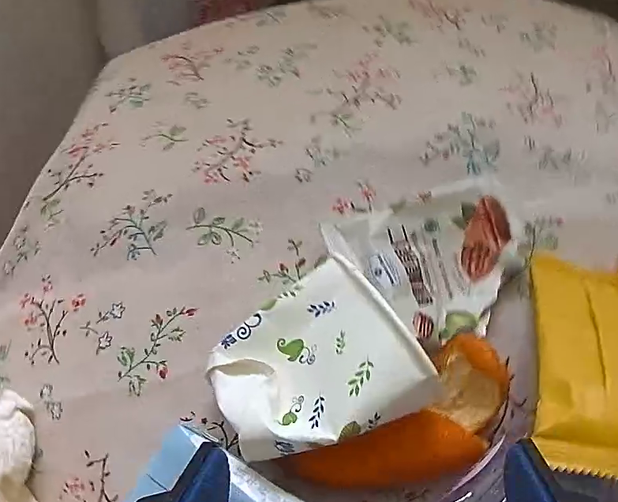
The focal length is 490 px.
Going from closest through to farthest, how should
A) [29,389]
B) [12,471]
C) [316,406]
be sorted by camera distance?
[316,406] → [12,471] → [29,389]

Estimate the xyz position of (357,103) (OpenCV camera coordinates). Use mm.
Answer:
(30, -97, 307)

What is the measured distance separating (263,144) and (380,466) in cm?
20.2

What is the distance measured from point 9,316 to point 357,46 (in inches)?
11.83

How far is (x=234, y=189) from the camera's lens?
0.28 m

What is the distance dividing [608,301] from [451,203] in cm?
9.8

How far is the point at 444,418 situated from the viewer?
0.19 m

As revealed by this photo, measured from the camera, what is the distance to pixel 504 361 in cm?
21.1

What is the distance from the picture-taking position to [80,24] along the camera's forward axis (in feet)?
2.05

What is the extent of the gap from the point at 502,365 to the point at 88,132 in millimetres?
316

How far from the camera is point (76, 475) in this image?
209 mm

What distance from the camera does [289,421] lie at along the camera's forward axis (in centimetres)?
16.7

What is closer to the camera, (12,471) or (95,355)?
(12,471)

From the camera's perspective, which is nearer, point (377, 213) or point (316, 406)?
point (316, 406)

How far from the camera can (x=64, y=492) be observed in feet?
0.68

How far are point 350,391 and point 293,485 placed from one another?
0.06 m

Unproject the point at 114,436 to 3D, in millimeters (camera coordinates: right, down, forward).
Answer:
(-100, 88, 217)

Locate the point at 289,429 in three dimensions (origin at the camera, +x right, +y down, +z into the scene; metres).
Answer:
(-0.008, 0.063, 0.166)

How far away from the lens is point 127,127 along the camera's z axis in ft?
1.08

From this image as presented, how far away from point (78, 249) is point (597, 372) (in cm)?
28.6

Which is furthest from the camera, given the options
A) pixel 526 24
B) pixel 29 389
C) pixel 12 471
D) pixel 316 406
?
pixel 526 24

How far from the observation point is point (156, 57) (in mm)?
372
